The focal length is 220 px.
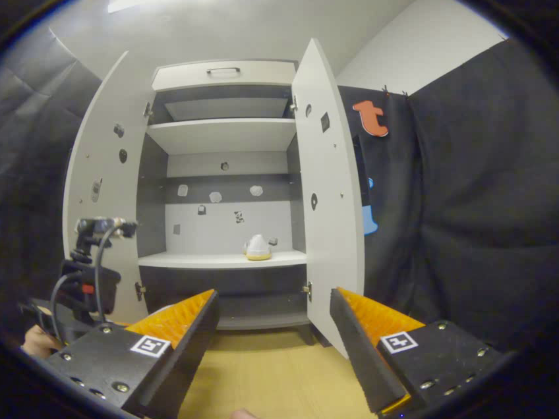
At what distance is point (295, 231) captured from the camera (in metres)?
0.82

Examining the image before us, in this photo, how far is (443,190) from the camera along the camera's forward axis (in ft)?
2.87

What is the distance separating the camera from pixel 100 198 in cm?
34.7

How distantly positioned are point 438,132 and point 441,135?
3.5 cm

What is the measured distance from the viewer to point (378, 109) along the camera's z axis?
3.395 feet

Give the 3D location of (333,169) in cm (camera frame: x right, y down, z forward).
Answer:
(10.9, -8.9, 40.3)

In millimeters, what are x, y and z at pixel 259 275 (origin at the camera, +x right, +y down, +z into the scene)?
(-82, 310, 836)

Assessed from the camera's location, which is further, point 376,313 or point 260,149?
point 260,149

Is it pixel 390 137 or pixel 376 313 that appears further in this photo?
pixel 390 137

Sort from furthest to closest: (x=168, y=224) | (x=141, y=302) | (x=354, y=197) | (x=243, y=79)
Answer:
(x=168, y=224)
(x=243, y=79)
(x=141, y=302)
(x=354, y=197)

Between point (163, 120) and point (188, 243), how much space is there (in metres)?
0.58

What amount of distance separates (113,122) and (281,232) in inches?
29.99

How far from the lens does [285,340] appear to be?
0.59 meters

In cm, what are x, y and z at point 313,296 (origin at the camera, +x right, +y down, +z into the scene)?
(9.4, 26.9, 52.7)

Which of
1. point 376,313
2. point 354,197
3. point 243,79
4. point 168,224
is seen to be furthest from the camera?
point 168,224

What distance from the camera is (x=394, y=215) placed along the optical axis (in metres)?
0.96

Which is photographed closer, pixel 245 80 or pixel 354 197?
pixel 354 197

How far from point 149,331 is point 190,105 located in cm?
87.1

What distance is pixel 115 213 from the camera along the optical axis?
0.41m

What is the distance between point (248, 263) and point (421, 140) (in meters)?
1.23

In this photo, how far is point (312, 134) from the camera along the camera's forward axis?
494mm

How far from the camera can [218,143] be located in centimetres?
76.9

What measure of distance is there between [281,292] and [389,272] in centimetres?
56.6
